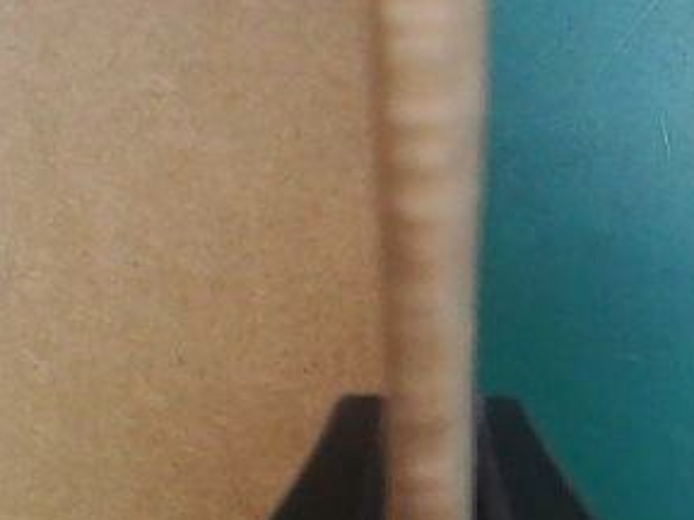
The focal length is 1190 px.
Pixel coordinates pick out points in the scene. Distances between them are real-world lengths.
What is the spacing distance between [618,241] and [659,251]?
0.040 ft

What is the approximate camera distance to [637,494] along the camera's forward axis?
0.331m

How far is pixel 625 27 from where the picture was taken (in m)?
0.355

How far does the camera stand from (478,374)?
355 millimetres

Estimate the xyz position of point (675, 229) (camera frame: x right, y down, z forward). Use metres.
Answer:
(0.095, -0.009, 0.339)

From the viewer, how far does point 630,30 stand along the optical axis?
354 mm

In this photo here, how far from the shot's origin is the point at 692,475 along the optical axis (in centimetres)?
32.7

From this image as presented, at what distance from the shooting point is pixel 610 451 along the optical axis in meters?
0.336

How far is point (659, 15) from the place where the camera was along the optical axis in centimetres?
35.1

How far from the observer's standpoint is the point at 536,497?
99 millimetres

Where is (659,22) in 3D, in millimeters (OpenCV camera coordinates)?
(94, -72, 351)

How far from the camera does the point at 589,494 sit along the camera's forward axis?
33.7 cm

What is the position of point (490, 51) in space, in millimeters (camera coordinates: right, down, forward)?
(45, -66, 371)
